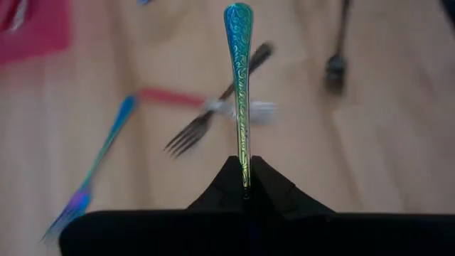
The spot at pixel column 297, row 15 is 0 millimeters above the table.
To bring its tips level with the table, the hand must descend 191 millimeters.
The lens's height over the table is 302 millimeters.
